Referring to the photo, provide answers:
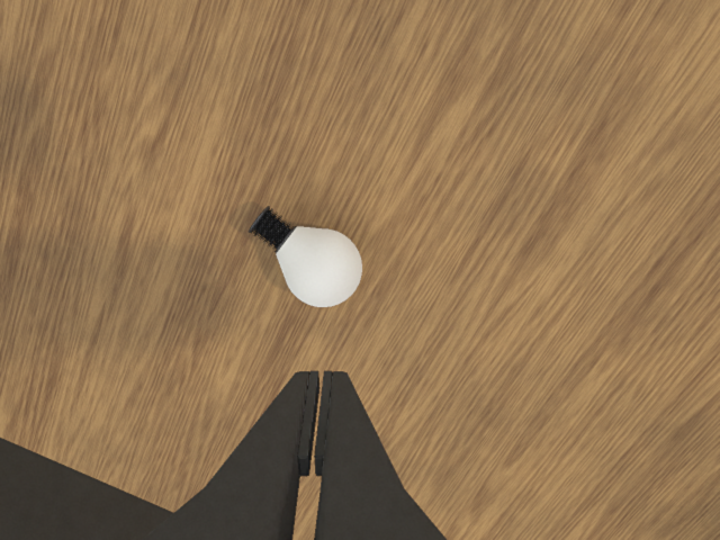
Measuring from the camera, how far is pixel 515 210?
9.59 inches

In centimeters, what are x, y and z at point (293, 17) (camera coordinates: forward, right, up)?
(22.3, -3.0, 11.4)

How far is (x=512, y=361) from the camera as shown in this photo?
10.70 inches

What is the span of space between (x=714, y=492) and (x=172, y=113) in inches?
14.40

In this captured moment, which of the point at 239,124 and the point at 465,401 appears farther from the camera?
the point at 465,401

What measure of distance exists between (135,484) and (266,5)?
0.301 meters

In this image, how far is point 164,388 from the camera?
0.982 ft

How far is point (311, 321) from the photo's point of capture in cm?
27.5

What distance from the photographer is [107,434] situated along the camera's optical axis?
316 mm

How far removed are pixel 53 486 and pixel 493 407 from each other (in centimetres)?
59.4

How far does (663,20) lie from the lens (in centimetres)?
21.1

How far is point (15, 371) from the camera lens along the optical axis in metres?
0.305

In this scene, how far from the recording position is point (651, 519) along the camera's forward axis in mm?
299

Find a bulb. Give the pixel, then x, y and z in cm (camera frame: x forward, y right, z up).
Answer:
(312, 259), at (22.4, -2.2, 0.5)

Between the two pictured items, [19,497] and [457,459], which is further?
[19,497]

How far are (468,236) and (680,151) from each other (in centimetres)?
10.2

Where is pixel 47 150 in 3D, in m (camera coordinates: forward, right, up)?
(0.255, -0.161, 0.062)

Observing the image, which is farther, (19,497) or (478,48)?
(19,497)
